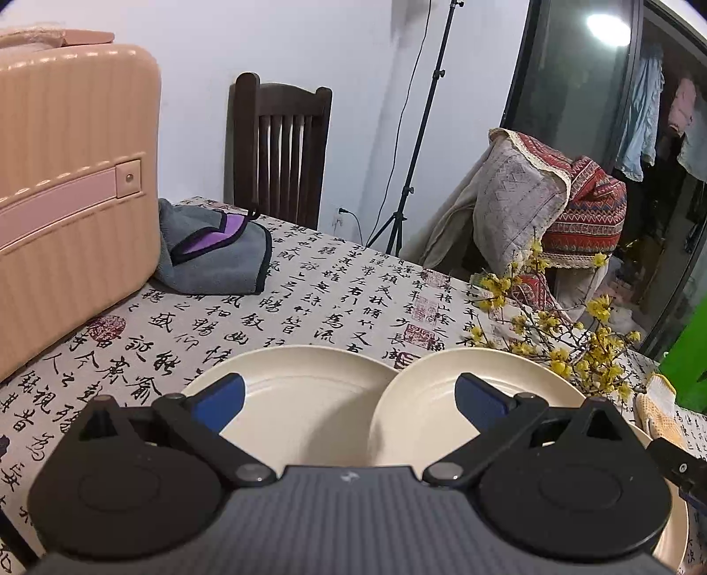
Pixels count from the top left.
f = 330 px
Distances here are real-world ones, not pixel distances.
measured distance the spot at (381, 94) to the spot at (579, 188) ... 111 centimetres
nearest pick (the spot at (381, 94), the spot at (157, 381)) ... the spot at (157, 381)
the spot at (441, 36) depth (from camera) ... 113 centimetres
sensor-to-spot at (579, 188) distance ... 69 centimetres
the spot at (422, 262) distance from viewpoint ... 114 centimetres
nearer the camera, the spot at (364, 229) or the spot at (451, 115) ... the spot at (451, 115)
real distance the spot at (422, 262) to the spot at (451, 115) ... 81 centimetres
